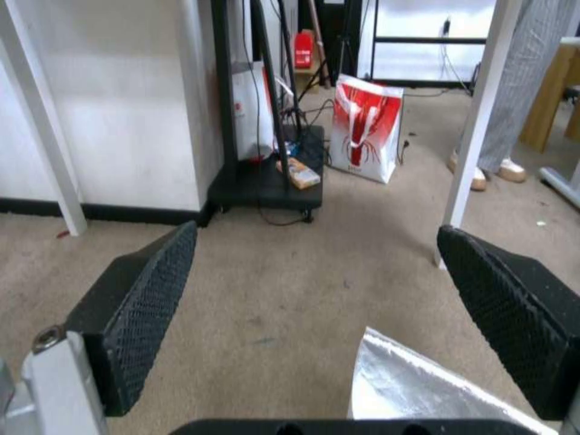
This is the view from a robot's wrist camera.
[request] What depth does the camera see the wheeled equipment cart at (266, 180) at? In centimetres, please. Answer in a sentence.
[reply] The wheeled equipment cart at (266, 180) has a depth from the camera of 113.3 cm.
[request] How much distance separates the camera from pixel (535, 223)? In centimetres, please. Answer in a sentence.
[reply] The distance between the lens and pixel (535, 223) is 107.8 cm.
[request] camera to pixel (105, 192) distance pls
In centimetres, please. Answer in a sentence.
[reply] The camera sees pixel (105, 192) at a depth of 103.8 cm.
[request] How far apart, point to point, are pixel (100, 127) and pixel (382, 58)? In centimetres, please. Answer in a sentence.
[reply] Pixel (100, 127) and pixel (382, 58) sit about 242.5 cm from each other.
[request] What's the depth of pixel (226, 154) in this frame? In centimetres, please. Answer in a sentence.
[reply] The depth of pixel (226, 154) is 106.4 cm.
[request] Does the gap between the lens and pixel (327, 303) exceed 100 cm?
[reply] No
